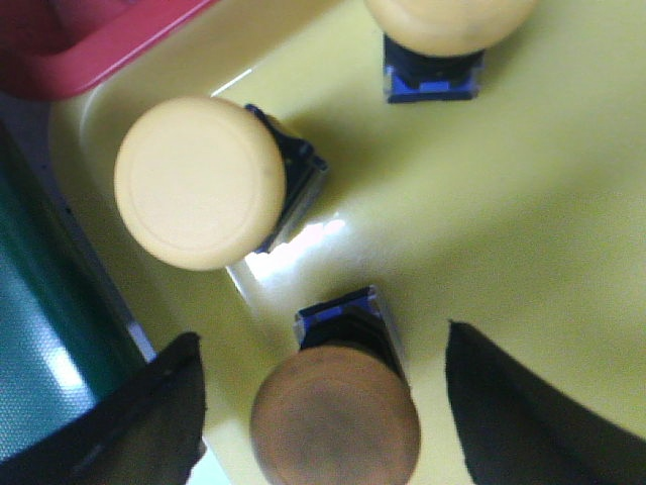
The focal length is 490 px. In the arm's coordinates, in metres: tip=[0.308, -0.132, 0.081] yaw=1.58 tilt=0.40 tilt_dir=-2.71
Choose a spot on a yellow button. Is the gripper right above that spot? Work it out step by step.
Yellow button: pixel (200, 171)
Spot straight below the gripper: (329, 366)
Offset right in the image ≈ -0.026 m
Offset up in the image ≈ 0.046 m
Image right, in the arm's axes = (cos(yaw), sin(yaw)) = (cos(1.58), sin(1.58)) = (-0.009, 1.000)
Image up, in the arm's axes = (-sin(yaw), cos(yaw)) = (-1.000, -0.009)
Move = offset right * image right + offset up * image up = -0.026 * (-0.009, 1.000) + 0.046 * (-1.000, -0.009) = (-0.046, -0.026) m
Target = tip + move = (0.308, -0.132) + (-0.046, -0.026) = (0.262, -0.158) m
Length of the move = sqrt((-0.046)^2 + (-0.026)^2) = 0.053 m
Lined up (within 0.02 m)? 0.053 >= 0.02, so no
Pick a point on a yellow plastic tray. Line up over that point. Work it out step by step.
Yellow plastic tray: pixel (492, 211)
Spot straight below the gripper: (329, 366)
Offset right in the image ≈ 0.049 m
Offset up in the image ≈ 0.038 m
Image right, in the arm's axes = (cos(yaw), sin(yaw)) = (cos(1.58), sin(1.58)) = (-0.009, 1.000)
Image up, in the arm's axes = (-sin(yaw), cos(yaw)) = (-1.000, -0.009)
Move = offset right * image right + offset up * image up = 0.049 * (-0.009, 1.000) + 0.038 * (-1.000, -0.009) = (-0.038, 0.049) m
Target = tip + move = (0.308, -0.132) + (-0.038, 0.049) = (0.270, -0.083) m
Length of the move = sqrt((-0.038)^2 + 0.049^2) = 0.062 m
Lined up before the move (within 0.02 m)? 0.062 >= 0.02, so no
